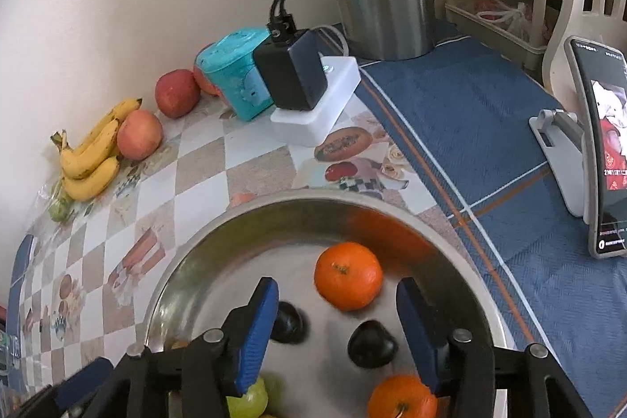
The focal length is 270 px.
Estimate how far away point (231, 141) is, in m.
0.276
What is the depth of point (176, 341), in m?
0.164
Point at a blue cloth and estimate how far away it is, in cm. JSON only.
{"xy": [458, 108], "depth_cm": 23.0}
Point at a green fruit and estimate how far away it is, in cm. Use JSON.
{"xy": [246, 408], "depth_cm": 11.8}
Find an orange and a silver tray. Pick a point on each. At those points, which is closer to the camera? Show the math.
Orange: at (347, 272), depth ≈ 14.4 cm
Silver tray: at (275, 236), depth ≈ 18.9 cm
Comparison: 14.4 < 18.9
Answer: orange
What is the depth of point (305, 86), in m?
0.202
